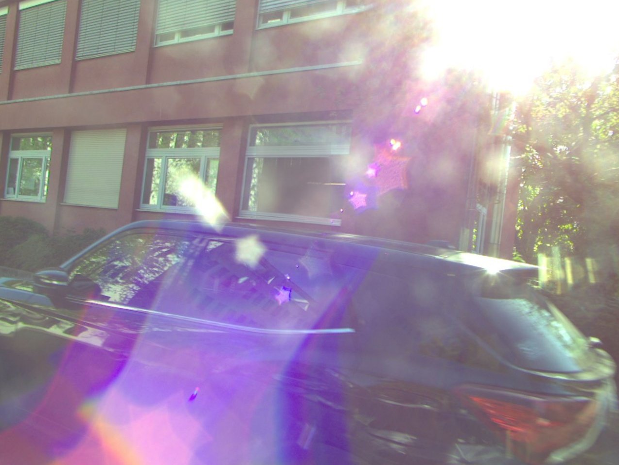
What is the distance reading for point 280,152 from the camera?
947cm

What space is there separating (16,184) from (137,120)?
582 cm

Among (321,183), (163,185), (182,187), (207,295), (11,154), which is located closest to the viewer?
(207,295)

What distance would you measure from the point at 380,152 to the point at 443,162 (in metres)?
2.18

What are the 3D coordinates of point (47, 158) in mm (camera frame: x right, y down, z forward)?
(-7356, -1992, 13498)

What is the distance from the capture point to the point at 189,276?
7.66ft

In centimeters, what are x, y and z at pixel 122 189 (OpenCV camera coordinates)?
(-444, -97, 1141)

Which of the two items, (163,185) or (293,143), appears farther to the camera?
(163,185)

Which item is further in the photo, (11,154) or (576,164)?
(11,154)

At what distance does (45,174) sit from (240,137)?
23.2ft

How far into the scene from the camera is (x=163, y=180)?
11.1m

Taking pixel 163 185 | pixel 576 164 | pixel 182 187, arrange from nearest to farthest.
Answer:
1. pixel 576 164
2. pixel 163 185
3. pixel 182 187

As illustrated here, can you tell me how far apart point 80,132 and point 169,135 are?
2642 mm

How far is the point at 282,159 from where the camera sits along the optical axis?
950cm

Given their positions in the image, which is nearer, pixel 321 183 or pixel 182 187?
pixel 321 183

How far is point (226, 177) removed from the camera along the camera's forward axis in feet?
32.3

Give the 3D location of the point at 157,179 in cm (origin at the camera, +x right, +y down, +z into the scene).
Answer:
(-372, -125, 1180)

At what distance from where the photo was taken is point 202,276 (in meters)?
2.34

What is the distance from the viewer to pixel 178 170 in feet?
40.8

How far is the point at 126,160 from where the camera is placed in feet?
37.4

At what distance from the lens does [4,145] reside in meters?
14.3

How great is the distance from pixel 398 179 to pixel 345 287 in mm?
6335

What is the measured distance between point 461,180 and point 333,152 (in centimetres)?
364
